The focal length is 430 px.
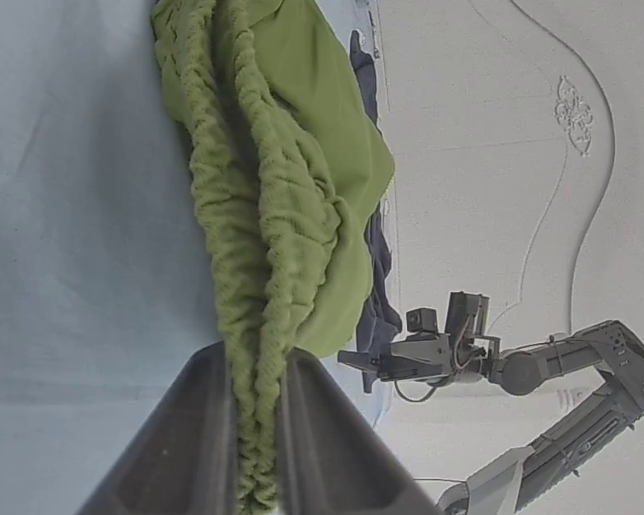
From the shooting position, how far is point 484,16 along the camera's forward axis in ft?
3.71

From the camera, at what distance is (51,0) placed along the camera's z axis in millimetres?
93

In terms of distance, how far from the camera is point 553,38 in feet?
3.53

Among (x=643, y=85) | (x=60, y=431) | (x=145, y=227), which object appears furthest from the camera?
(x=643, y=85)

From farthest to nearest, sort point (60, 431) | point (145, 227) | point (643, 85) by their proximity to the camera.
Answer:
point (643, 85)
point (145, 227)
point (60, 431)

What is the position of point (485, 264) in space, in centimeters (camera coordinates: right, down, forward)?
(39.6, 2.9, 104.9)

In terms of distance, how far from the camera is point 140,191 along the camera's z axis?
15.0 cm

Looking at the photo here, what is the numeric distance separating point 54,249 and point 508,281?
3.487ft

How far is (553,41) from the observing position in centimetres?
107.2

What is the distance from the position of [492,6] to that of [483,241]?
2.360ft

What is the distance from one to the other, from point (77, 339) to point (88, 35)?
3.85 inches

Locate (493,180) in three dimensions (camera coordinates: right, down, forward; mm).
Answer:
(442, -178, 1067)

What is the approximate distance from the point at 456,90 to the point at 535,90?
0.22m

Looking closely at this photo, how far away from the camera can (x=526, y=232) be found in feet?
3.39

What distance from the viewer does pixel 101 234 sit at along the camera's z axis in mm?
130

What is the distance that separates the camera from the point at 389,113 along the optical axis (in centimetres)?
116.3

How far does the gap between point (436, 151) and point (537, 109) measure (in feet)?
0.99

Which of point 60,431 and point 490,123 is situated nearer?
point 60,431

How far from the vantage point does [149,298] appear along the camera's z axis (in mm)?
158

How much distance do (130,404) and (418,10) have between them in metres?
1.38

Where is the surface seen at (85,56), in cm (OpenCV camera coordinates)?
(-7.6, -6.1, 11.2)

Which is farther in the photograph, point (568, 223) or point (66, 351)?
point (568, 223)
